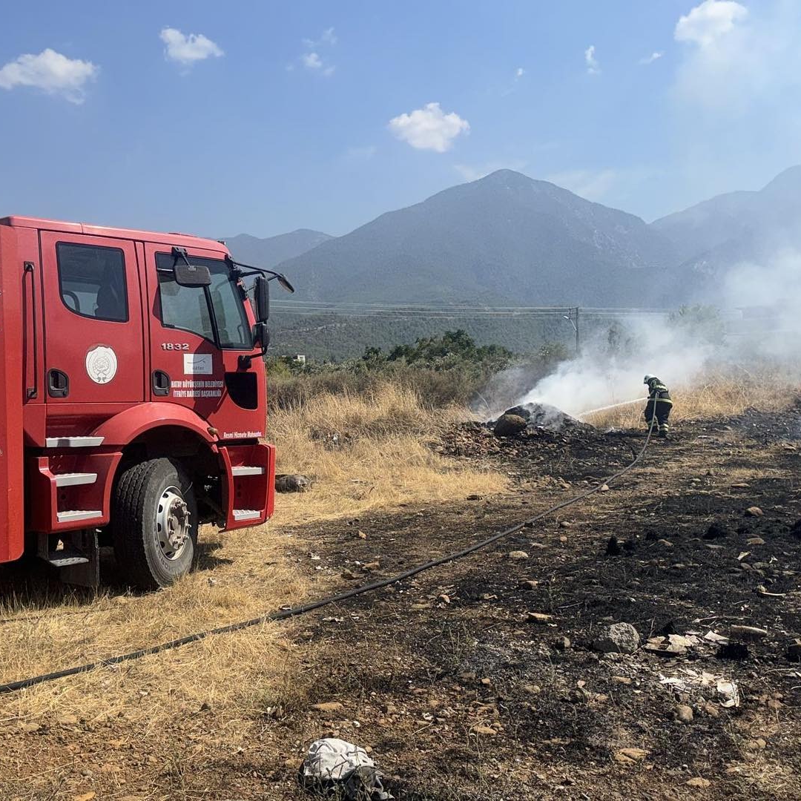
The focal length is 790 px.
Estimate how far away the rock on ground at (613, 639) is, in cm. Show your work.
Edge pixels: (593, 639), (640, 641)
Actual size ~ 27.0 cm
Apparent size = sqrt((640 - 593)**2 + (641 - 639)**2) = 47 px
Depth = focal length * actual size / apparent size = 790 * 27.0 / 47 = 453.8 cm
